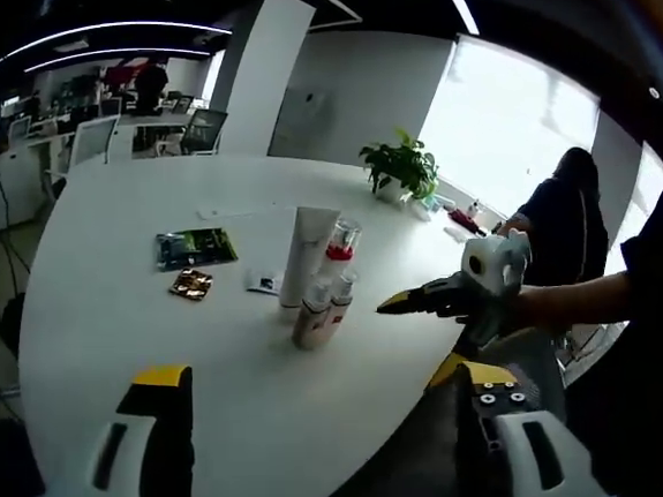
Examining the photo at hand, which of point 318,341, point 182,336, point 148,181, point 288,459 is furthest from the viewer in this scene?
point 148,181

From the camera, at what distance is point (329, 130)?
3030 mm

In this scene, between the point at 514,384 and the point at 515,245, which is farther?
the point at 515,245

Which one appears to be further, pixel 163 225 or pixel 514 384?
pixel 163 225

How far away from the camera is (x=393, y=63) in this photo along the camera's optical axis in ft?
7.370

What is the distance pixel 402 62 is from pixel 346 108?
0.980 meters

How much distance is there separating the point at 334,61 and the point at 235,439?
3.816m

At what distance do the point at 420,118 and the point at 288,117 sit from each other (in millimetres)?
2080

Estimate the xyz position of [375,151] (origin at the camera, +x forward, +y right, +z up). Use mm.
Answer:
(1084, 209, 461)

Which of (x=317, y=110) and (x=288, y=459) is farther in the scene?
(x=317, y=110)

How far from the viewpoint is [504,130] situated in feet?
5.708

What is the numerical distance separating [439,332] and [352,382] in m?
0.242

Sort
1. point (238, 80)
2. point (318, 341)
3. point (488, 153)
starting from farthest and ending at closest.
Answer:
point (238, 80), point (488, 153), point (318, 341)

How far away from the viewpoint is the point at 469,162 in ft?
6.842

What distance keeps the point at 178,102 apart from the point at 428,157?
374.7 centimetres

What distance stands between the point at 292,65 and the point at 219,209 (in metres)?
2.847

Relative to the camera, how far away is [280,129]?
3537mm

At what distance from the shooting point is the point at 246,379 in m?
0.254

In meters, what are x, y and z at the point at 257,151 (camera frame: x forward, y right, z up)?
(2.890, -0.950, 1.265)

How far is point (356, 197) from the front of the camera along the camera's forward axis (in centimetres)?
104.1

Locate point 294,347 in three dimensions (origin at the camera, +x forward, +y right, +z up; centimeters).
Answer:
(32.2, -5.2, -14.0)

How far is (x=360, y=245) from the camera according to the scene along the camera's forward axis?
2.163 ft

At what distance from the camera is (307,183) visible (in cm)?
98.2
